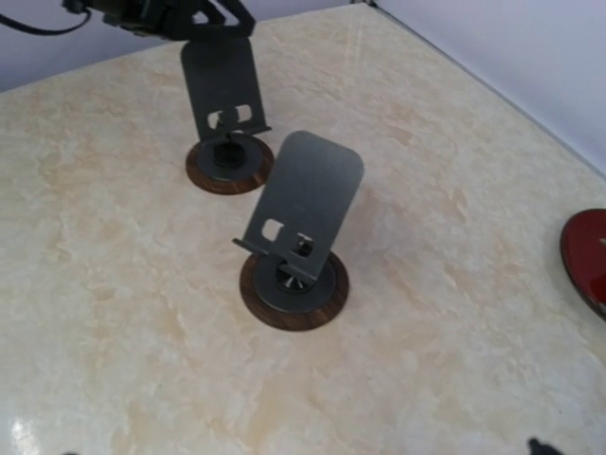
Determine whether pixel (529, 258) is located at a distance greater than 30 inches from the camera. No
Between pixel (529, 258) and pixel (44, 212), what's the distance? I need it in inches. 19.1 inches
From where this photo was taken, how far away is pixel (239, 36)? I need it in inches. 14.8 inches
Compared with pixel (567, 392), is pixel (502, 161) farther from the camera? Yes
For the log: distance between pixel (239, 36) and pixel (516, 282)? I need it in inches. 13.0 inches
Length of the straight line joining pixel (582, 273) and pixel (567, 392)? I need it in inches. 5.1 inches
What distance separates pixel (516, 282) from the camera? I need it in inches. 16.9 inches
